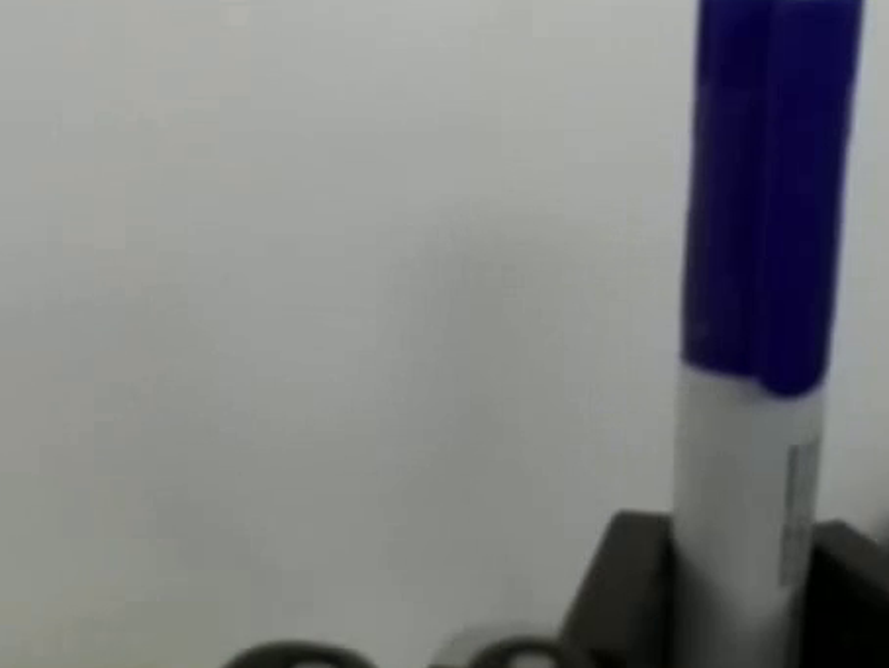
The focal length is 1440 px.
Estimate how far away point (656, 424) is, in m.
0.259
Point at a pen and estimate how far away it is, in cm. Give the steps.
Location: (756, 471)
Opposite edges: (675, 431), (820, 443)
Size in the image = √((820 − 675)² + (443 − 431)²) = 145 px
Actual size ≈ 1.5 cm
Depth = focal length × actual size / size in the image = 1440 × 1.5 / 145 = 14.9 cm
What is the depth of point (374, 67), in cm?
24.1
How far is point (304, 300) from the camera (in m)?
0.247
